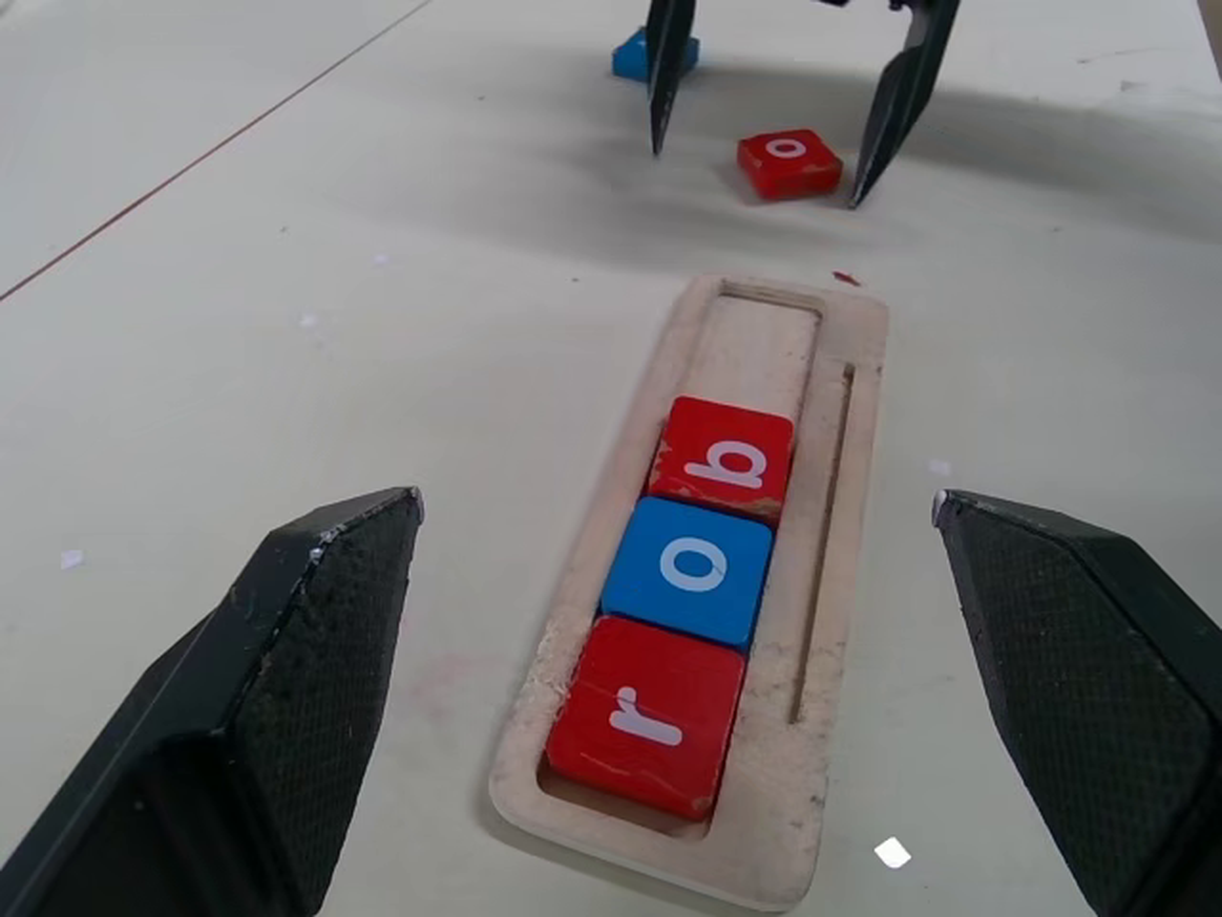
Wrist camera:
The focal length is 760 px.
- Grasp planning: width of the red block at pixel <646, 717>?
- 1.2 inches.
